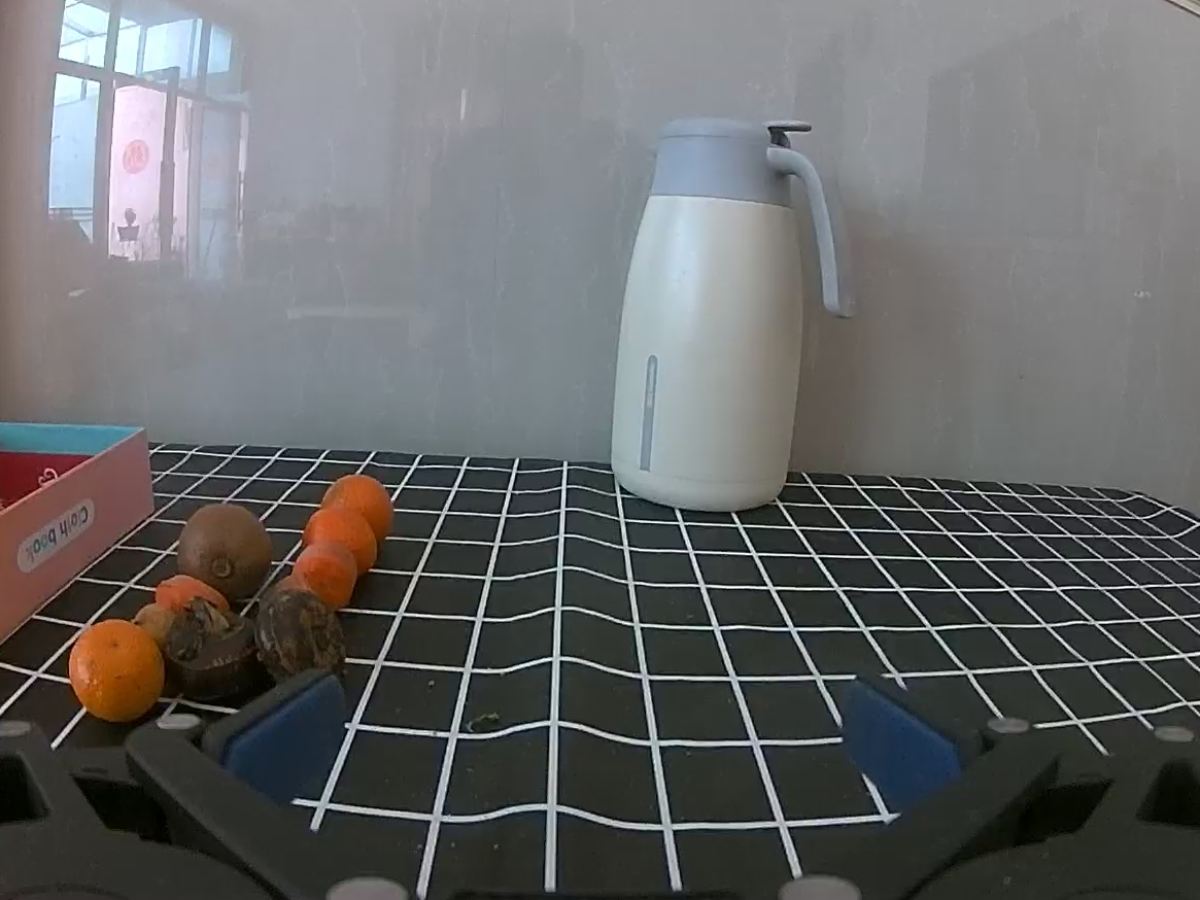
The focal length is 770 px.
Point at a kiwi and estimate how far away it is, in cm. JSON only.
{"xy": [221, 544], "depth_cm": 34.3}
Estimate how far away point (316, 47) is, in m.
0.546
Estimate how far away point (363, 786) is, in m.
0.246
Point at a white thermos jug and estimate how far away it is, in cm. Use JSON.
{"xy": [714, 288], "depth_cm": 48.4}
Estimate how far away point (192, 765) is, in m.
0.072
